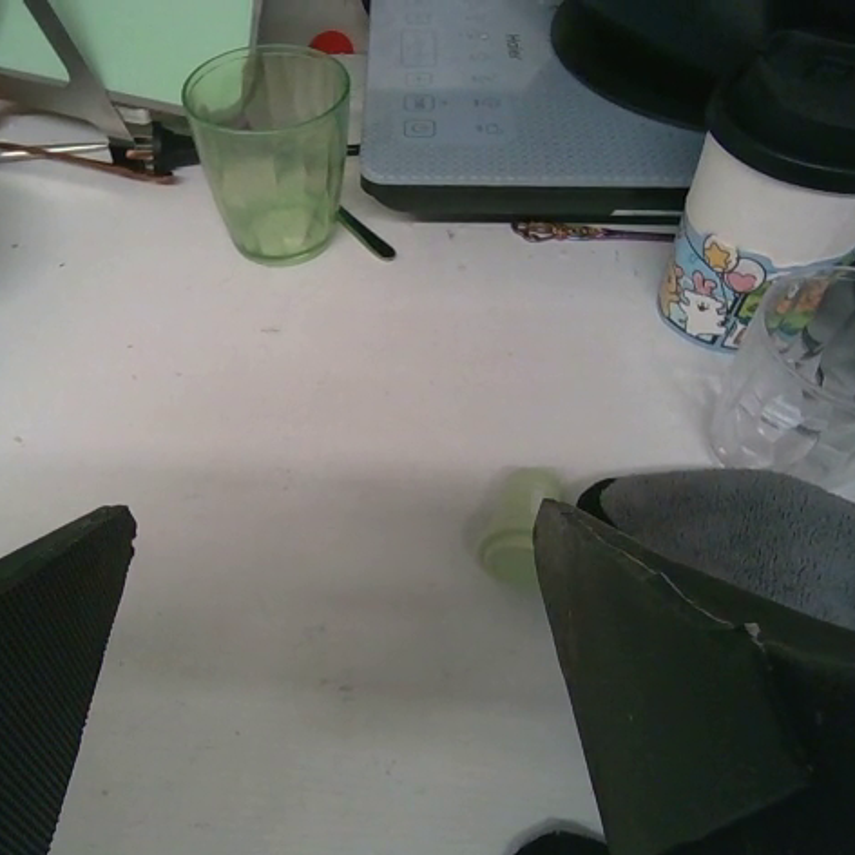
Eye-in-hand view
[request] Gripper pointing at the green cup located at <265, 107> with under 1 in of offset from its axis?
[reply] no
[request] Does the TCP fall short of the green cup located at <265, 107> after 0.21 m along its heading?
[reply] yes
